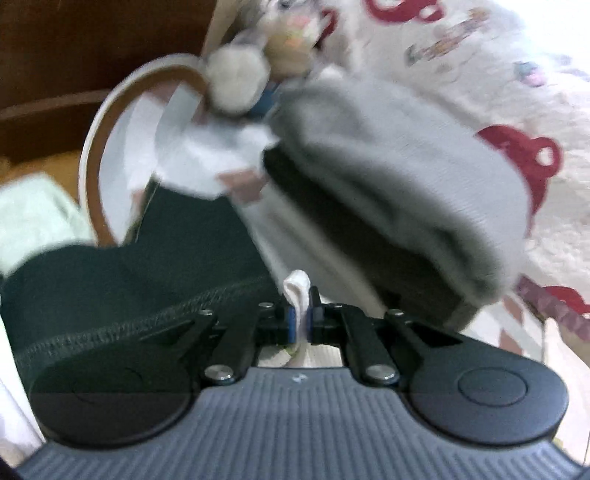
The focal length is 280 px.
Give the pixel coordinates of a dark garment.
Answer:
[148, 277]

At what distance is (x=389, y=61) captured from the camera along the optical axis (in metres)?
0.512

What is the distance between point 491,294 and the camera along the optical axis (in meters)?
0.159

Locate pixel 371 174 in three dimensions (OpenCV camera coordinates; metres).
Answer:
(0.059, -0.051, 0.208)

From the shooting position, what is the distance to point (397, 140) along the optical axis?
0.233 metres

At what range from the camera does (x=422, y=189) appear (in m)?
0.188

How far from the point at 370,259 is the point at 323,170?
3.53 inches

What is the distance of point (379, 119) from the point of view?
244 millimetres

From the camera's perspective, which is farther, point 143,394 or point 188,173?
point 188,173

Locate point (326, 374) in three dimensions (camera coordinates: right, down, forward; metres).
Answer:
(0.007, 0.034, 0.062)

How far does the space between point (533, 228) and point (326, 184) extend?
0.478 metres

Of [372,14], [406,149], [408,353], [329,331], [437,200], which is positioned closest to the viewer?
[408,353]

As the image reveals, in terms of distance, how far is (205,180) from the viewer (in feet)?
1.204

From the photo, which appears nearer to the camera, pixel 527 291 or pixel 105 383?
pixel 105 383

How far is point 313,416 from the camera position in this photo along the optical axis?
0.157ft

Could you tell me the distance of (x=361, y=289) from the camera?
251mm

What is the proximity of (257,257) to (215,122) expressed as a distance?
14.22 inches
